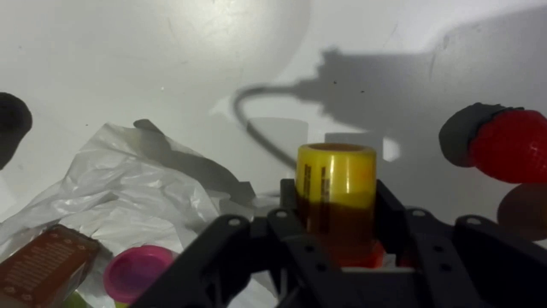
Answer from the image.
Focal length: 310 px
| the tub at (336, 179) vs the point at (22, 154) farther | the point at (22, 154) |
